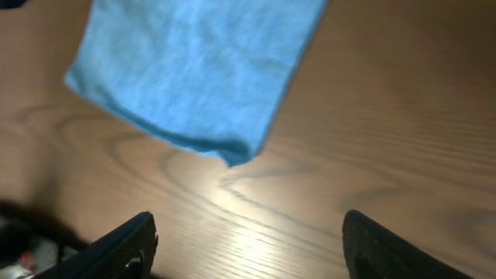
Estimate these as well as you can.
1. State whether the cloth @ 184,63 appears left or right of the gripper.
Left.
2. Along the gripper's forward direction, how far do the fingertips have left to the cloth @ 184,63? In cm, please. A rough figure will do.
25cm.
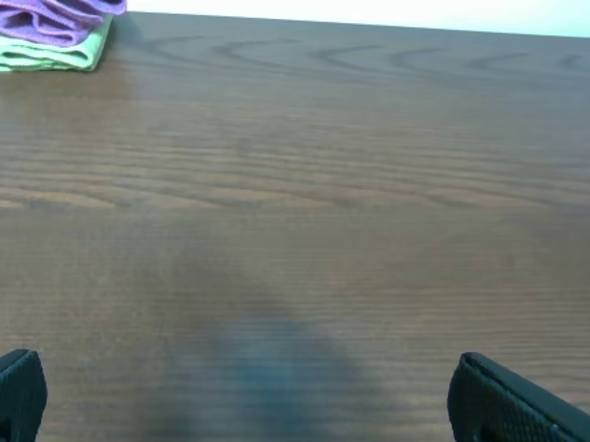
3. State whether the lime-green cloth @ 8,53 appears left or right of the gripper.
Left.
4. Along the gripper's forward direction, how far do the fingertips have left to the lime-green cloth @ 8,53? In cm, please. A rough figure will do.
37cm.
